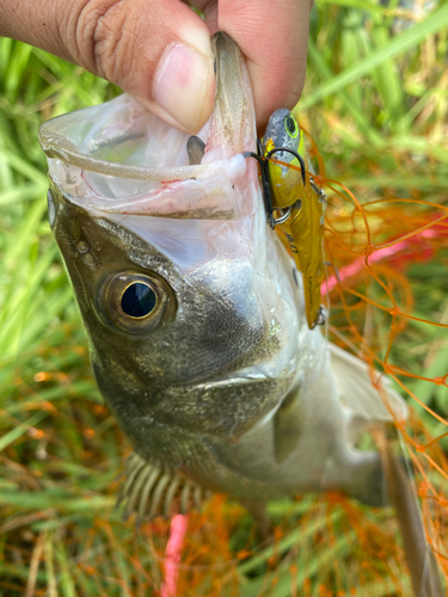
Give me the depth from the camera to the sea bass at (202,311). 14.4cm
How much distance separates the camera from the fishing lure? 14.0cm
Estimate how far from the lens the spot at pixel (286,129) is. 13.5cm
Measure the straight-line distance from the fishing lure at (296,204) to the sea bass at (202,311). 3.2cm
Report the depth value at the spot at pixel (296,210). 14.0cm
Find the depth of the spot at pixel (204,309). 14.4cm
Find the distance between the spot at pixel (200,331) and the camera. 14.6cm
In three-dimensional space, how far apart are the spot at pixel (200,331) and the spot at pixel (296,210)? 3.6cm
